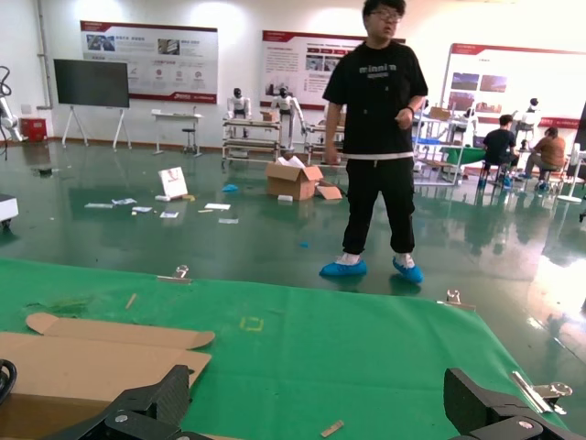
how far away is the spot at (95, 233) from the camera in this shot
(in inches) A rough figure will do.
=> 114
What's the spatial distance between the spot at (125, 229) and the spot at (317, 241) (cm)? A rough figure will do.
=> 165
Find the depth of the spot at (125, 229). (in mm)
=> 3055
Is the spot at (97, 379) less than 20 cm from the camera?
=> No
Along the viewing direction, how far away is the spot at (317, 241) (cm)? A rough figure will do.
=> 317
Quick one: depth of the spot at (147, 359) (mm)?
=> 508
